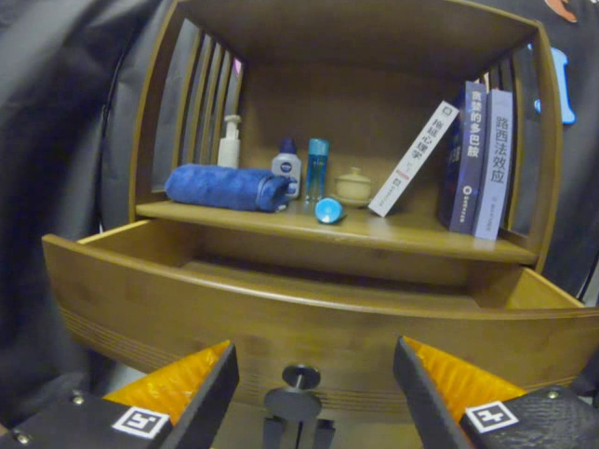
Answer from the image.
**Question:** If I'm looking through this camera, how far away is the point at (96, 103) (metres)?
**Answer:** 0.625 m.

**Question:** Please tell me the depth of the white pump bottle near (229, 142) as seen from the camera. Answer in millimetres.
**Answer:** 597 mm.

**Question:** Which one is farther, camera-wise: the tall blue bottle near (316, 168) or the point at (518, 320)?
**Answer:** The tall blue bottle near (316, 168).

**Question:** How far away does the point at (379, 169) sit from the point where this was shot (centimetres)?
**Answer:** 66.3 cm.

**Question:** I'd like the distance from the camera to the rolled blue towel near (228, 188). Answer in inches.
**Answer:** 16.4 in.

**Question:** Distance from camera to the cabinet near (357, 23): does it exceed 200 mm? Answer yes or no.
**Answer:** Yes.

